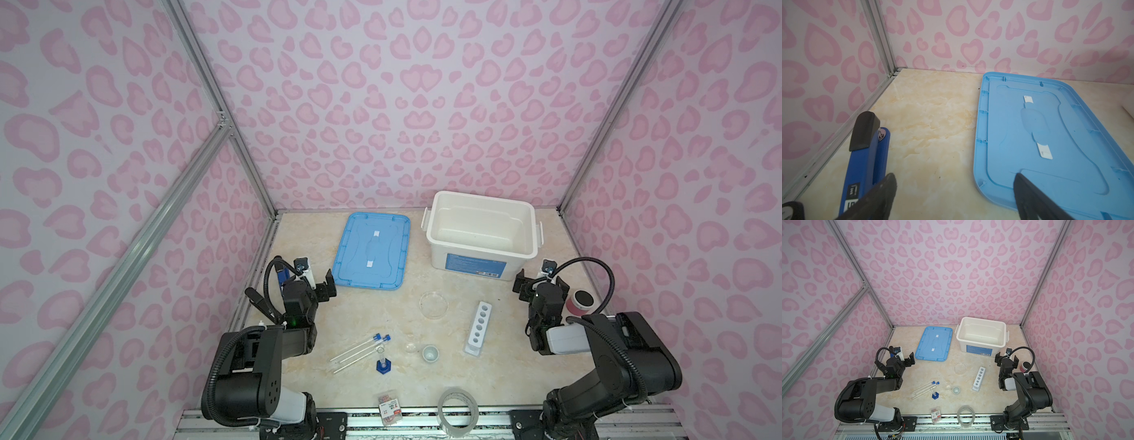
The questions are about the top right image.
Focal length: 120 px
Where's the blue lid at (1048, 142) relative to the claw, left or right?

right

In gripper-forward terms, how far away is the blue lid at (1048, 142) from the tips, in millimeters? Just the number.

116

